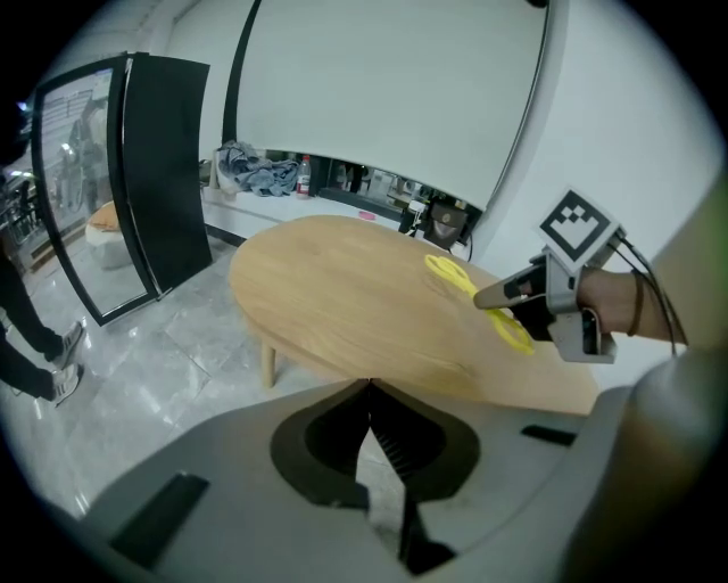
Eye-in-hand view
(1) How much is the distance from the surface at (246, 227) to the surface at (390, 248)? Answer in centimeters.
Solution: 96.8
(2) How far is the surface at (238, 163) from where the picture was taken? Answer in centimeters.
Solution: 64.9
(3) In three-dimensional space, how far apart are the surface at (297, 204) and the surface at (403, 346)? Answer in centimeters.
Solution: 86.1
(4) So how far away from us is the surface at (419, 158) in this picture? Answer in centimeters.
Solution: 61.9
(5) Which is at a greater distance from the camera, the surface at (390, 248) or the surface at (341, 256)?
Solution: surface at (390, 248)
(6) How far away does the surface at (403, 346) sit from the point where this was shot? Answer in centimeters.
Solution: 20.5
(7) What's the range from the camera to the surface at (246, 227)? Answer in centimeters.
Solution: 89.0
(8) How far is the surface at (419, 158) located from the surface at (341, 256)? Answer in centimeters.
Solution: 64.5
